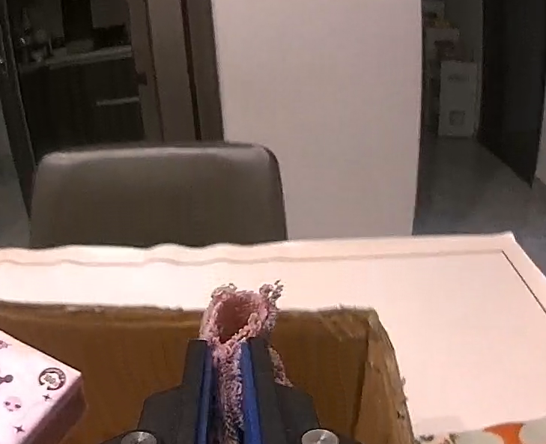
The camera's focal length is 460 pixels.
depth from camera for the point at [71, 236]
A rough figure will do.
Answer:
606 mm
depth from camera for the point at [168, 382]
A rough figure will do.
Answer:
226 mm
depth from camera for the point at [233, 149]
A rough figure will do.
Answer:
590 mm
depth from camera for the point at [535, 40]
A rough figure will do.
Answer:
2261 mm
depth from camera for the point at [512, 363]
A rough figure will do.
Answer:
359 mm
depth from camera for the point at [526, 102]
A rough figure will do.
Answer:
2491 mm
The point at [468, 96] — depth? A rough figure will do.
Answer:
3151 mm
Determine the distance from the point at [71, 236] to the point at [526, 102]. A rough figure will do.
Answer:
2761 mm
